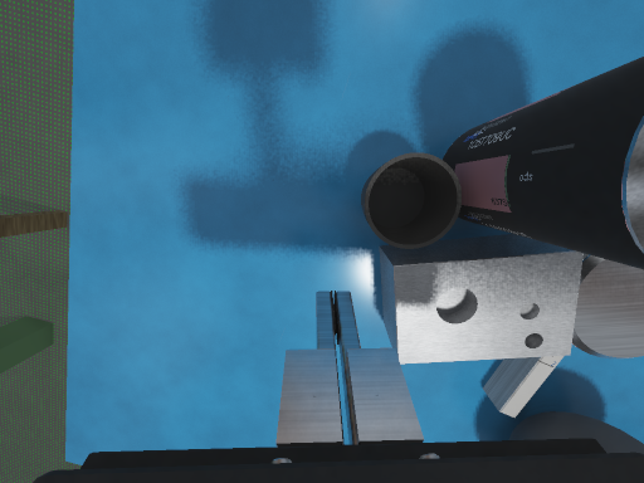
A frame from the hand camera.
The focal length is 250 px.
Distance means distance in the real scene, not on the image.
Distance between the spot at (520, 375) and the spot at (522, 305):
8 cm
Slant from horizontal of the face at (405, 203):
0 degrees
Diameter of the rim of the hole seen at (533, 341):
1 cm
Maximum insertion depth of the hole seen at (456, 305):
1 cm
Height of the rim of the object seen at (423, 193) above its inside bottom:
4 cm
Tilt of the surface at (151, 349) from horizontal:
0 degrees
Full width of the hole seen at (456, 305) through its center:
2 cm
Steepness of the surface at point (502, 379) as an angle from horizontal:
90 degrees
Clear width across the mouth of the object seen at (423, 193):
5 cm
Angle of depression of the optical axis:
77 degrees
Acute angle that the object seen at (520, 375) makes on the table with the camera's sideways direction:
66 degrees
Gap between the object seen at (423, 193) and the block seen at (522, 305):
1 cm
